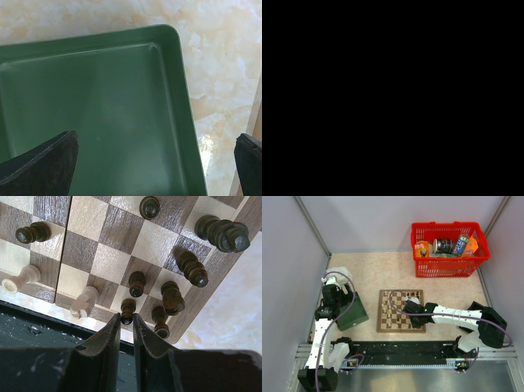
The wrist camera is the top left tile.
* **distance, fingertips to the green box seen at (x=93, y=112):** 16.1 cm
